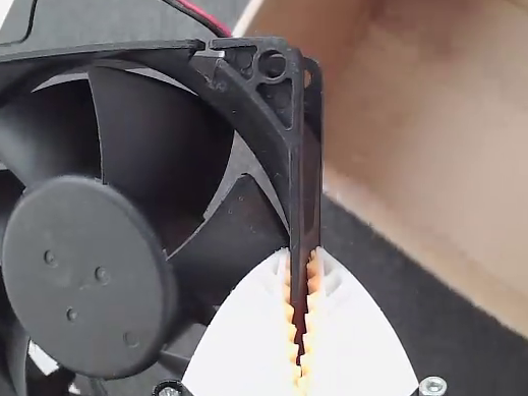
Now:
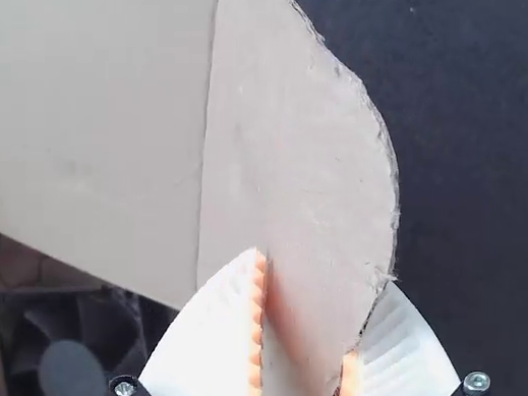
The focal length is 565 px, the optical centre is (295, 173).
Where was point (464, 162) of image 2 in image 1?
out of view
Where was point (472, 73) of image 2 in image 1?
out of view
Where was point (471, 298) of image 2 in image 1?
out of view
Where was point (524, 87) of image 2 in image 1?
out of view
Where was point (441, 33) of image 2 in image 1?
out of view
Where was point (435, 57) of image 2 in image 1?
out of view
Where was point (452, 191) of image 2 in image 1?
out of view
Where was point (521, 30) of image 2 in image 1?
out of view
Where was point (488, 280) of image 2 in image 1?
out of view
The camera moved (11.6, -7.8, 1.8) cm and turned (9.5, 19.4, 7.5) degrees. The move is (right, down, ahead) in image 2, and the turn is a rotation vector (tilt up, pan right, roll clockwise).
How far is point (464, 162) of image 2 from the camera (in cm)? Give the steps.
Same point in image 1: out of view, so can't triangulate
Estimated depth ~ 26.7 cm
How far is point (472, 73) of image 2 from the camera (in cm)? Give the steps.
Same point in image 1: out of view, so can't triangulate
Estimated depth ~ 27.8 cm
